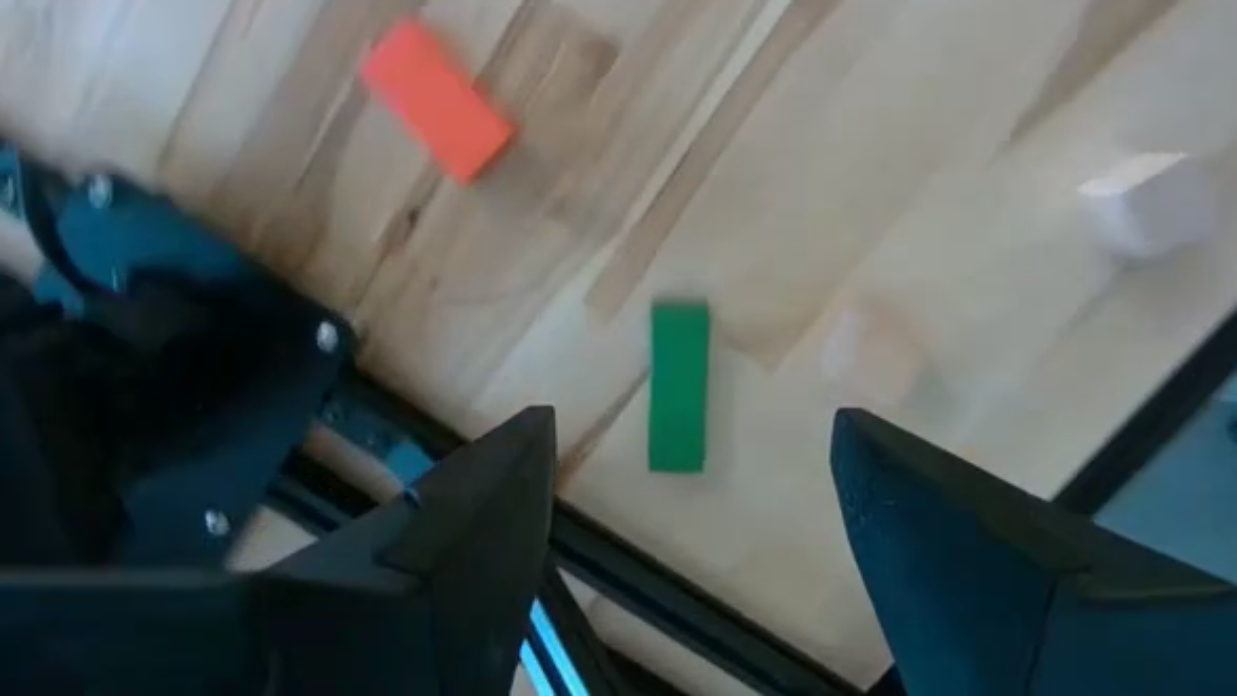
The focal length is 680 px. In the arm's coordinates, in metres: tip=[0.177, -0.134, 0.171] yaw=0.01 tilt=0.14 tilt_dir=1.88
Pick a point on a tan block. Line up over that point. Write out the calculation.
Tan block: at (1141, 200)
Where the gripper would land: (687, 273)
Gap right in the image ≈ 0.170 m
Gap up in the image ≈ 0.031 m
Image right, in the arm's axes = (cos(yaw), sin(yaw)) = (cos(0.01), sin(0.01)) = (1.000, 0.010)
Image up, in the arm's axes = (-sin(yaw), cos(yaw)) = (-0.010, 1.000)
Move = gap right × image right + gap up × image up = 0.170 × (1.000, 0.010) + 0.031 × (-0.010, 1.000) = (0.170, 0.033) m
Goal = tip + move = (0.177, -0.134) + (0.170, 0.033) = (0.347, -0.101) m
Distance to move = √(0.170² + 0.033²) = 0.173 m
Already lined up (within 0.02 m)? 0.173 ≥ 0.02, so no
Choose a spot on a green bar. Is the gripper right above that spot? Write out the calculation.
Green bar: at (678, 385)
Where the gripper would land: (687, 273)
Gap right in the image ≈ -0.004 m
Gap up in the image ≈ -0.049 m
Image right, in the arm's axes = (cos(yaw), sin(yaw)) = (cos(0.01), sin(0.01)) = (1.000, 0.010)
Image up, in the arm's axes = (-sin(yaw), cos(yaw)) = (-0.010, 1.000)
Move = gap right × image right + gap up × image up = -0.004 × (1.000, 0.010) + (-0.049) × (-0.010, 1.000) = (-0.004, -0.049) m
Goal = tip + move = (0.177, -0.134) + (-0.004, -0.049) = (0.173, -0.183) m
Distance to move = √((-0.004)² + (-0.049)²) = 0.049 m
Lined up (within 0.02 m)? 0.049 ≥ 0.02, so no
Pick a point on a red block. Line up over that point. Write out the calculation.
Red block: at (438, 99)
Where the gripper would land: (687, 273)
Gap right in the image ≈ -0.097 m
Gap up in the image ≈ 0.071 m
Image right, in the arm's axes = (cos(yaw), sin(yaw)) = (cos(0.01), sin(0.01)) = (1.000, 0.010)
Image up, in the arm's axes = (-sin(yaw), cos(yaw)) = (-0.010, 1.000)
Move = gap right × image right + gap up × image up = -0.097 × (1.000, 0.010) + 0.071 × (-0.010, 1.000) = (-0.098, 0.070) m
Goal = tip + move = (0.177, -0.134) + (-0.098, 0.070) = (0.079, -0.064) m
Distance to move = √((-0.098)² + 0.070²) = 0.120 m
Already lined up (within 0.02 m)? 0.120 ≥ 0.02, so no
